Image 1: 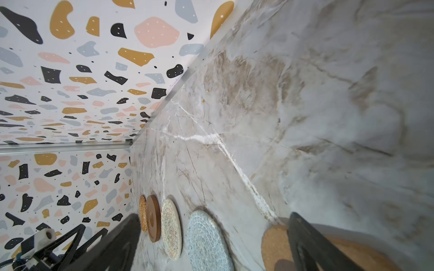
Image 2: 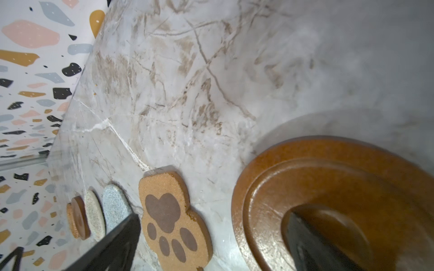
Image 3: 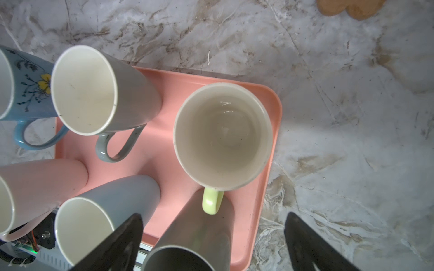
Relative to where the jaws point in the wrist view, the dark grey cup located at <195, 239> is 49 mm down.
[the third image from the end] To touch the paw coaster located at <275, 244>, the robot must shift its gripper 52 mm to the right, 45 mm down and 12 mm forward.
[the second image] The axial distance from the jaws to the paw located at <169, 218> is 51 mm.
